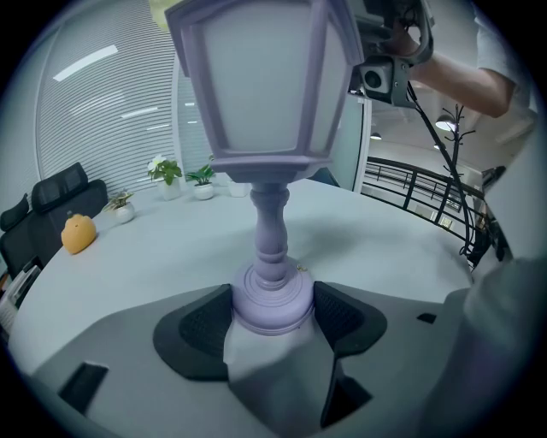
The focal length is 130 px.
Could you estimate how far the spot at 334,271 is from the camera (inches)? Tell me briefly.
The spot at 334,271 sits 5.2in from the camera.

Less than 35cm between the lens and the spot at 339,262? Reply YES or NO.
YES.

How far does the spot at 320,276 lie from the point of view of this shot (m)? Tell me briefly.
The spot at 320,276 appears at a camera distance of 0.126m.

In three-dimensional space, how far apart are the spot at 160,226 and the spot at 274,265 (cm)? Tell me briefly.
The segment joining the spot at 160,226 and the spot at 274,265 has a length of 27.7cm.

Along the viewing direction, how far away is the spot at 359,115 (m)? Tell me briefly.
The spot at 359,115 sits 1.303m from the camera.

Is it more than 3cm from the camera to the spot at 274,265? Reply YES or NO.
YES.

